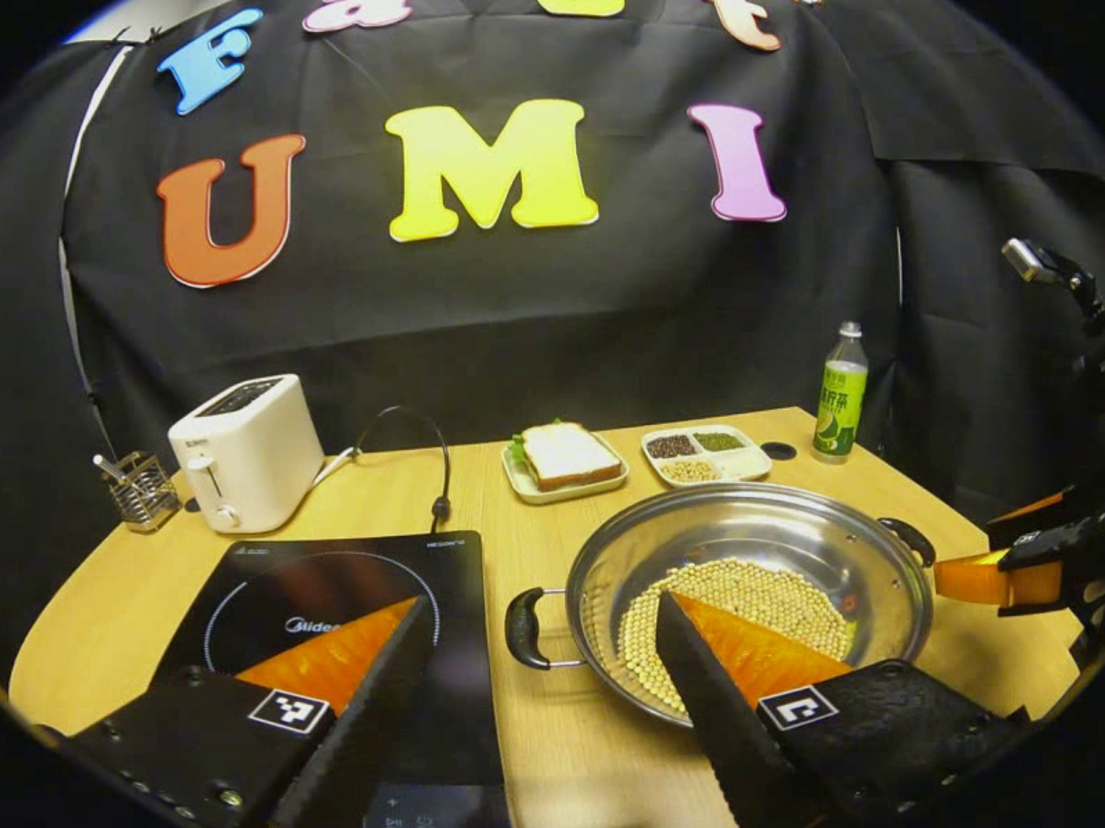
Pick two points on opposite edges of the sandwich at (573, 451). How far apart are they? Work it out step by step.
Physical size ~ 10.4 cm
Opposite edges: (522, 462), (605, 445)
Apparent size = sqrt((605 - 522)**2 + (462 - 445)**2) = 85 px
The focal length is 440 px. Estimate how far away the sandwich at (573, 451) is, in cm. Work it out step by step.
Depth = focal length * physical size / apparent size = 440 * 10.4 / 85 = 53.8 cm
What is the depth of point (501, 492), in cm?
51.8
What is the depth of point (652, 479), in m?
0.512
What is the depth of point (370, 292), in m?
0.624
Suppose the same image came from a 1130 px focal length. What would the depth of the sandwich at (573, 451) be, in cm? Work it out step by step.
Depth = focal length * physical size / apparent size = 1130 * 10.4 / 85 = 138.3 cm
